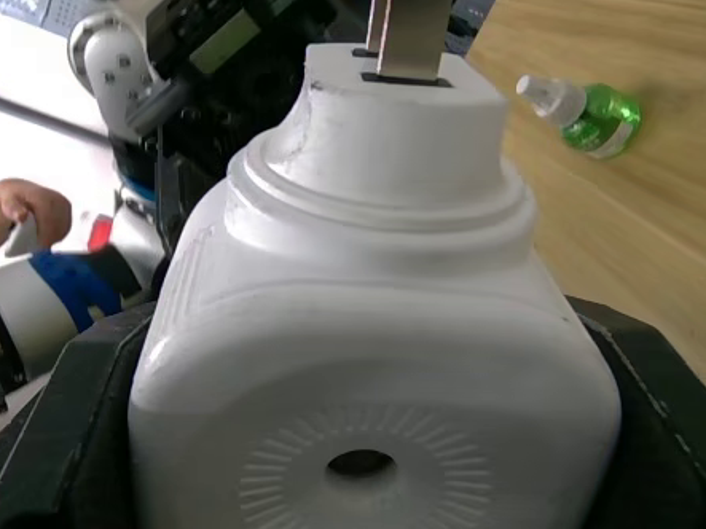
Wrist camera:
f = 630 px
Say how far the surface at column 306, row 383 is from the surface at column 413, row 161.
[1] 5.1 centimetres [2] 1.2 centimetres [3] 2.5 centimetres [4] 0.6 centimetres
3

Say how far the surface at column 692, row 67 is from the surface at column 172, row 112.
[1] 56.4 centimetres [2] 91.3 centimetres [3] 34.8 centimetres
3

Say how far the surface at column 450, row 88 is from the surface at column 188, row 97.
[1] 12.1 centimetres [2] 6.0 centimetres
1

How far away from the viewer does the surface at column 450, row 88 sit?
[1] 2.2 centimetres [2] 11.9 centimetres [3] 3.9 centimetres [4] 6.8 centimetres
4

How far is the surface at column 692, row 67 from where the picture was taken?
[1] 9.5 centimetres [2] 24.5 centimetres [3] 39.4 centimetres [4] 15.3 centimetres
3

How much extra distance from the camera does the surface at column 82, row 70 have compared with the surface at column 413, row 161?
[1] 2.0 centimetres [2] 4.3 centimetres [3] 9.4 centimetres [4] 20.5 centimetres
4

